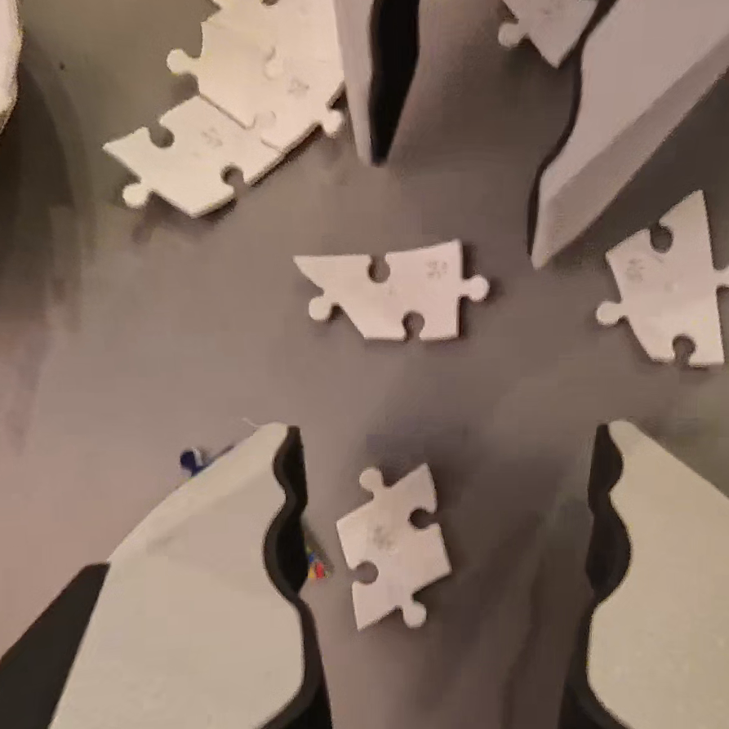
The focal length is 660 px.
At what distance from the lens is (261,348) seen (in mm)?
175

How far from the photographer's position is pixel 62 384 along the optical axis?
0.185m

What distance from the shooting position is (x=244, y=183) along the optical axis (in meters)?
0.182

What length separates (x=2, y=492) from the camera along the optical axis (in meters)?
0.184

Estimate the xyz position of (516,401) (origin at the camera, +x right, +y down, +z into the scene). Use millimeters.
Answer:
(38, 11, 159)

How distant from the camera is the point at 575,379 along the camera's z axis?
0.157 m

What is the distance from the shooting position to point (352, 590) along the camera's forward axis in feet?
0.523

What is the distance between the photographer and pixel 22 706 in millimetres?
71

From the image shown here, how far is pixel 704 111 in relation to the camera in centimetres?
16.2

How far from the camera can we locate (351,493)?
0.538 ft
